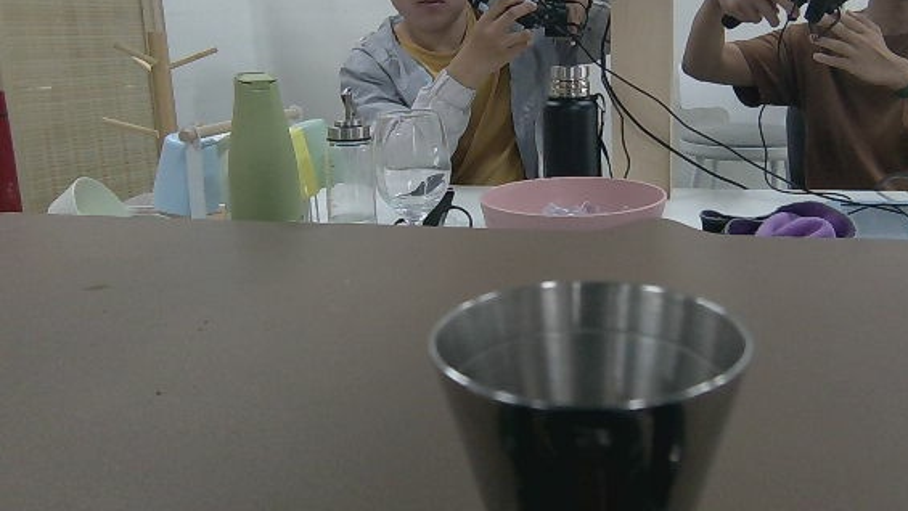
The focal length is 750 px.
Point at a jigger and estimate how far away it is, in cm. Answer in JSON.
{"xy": [590, 389], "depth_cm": 13.1}
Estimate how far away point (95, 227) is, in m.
0.682
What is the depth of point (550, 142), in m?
0.925
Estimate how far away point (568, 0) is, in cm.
120.0
